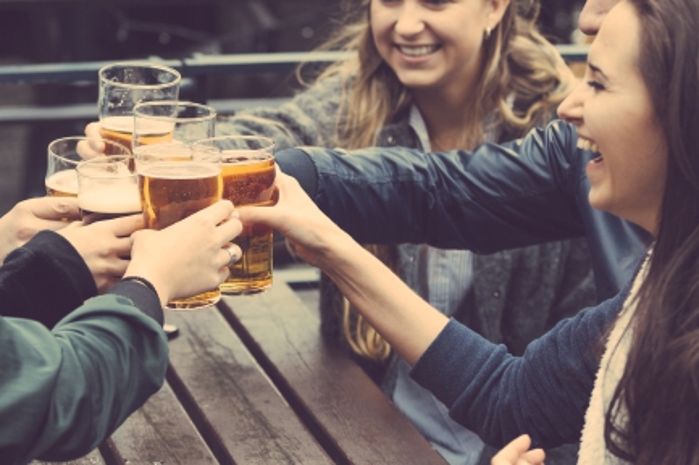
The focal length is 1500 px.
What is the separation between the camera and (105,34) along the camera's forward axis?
18.6 feet

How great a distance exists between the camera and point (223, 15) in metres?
5.74

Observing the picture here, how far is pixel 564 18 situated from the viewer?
595 cm

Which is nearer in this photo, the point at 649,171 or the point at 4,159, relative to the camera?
the point at 649,171

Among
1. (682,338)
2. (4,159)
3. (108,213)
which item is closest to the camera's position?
(682,338)

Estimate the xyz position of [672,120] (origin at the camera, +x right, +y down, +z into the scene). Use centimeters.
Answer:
(34, -12, 162)

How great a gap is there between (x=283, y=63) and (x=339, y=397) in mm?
1219

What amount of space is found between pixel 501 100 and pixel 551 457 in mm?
675

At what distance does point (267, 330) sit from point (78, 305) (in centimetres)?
72

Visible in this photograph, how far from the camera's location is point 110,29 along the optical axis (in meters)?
5.68

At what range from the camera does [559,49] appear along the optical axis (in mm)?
3585

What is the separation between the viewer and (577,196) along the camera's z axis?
2493 mm

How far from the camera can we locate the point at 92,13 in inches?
199

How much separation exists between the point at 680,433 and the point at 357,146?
131 centimetres

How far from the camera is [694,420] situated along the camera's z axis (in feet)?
5.18

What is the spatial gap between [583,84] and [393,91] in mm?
1087

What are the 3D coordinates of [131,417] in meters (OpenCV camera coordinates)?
(-0.31, 0.26, 2.13)

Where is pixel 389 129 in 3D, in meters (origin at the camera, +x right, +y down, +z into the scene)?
(0.08, -0.19, 2.85)

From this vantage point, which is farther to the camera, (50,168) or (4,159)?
(4,159)

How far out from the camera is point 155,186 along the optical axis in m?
1.83

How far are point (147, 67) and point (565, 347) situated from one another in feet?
2.41

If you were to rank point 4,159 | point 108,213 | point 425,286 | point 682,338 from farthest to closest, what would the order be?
point 4,159 > point 425,286 > point 108,213 > point 682,338
